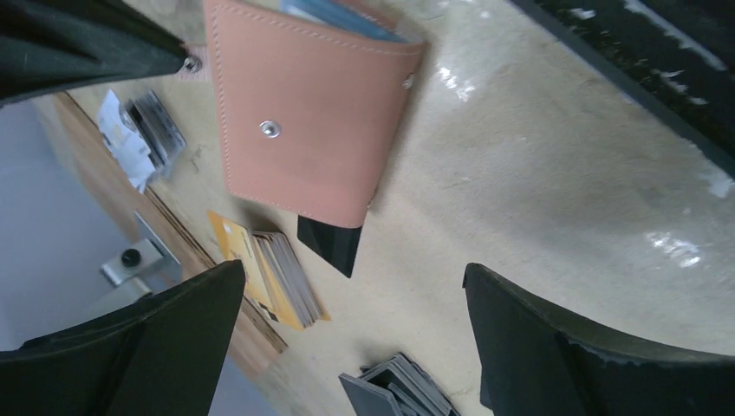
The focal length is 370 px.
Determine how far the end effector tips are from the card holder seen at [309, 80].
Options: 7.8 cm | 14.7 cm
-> 7.8 cm
